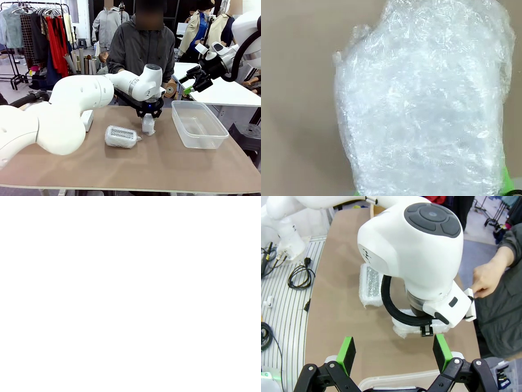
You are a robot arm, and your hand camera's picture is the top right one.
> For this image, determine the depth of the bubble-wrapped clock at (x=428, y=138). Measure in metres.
Approximately 0.103 m.
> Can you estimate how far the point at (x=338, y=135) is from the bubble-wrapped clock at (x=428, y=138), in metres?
Approximately 0.097 m.
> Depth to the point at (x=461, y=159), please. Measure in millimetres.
Approximately 103 mm.
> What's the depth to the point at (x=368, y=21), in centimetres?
Approximately 17.1 cm.
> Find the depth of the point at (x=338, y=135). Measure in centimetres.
Approximately 19.0 cm.
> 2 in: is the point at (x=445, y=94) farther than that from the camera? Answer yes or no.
Yes.
